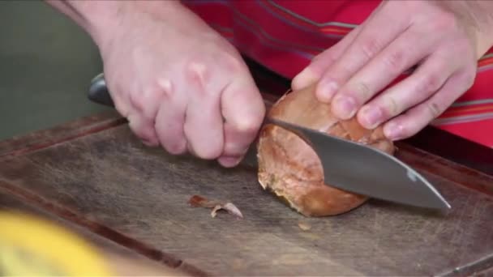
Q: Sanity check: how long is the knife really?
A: 11.4 inches
